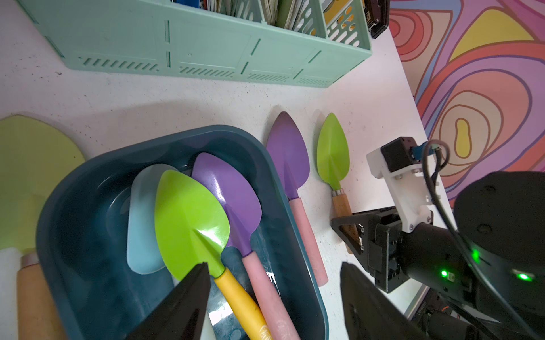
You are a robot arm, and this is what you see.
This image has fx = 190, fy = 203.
Measured from the gripper fingertips, where does the purple shovel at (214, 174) sit? Use centimeters and the camera axes x right, y down, z forward, and give x, y, z.
-6.4, -4.4, 11.5
With the camera at the origin and axes x right, y down, z forward, what are the coordinates of the pink handle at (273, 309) in centimeters?
0.0, 14.7, 21.0
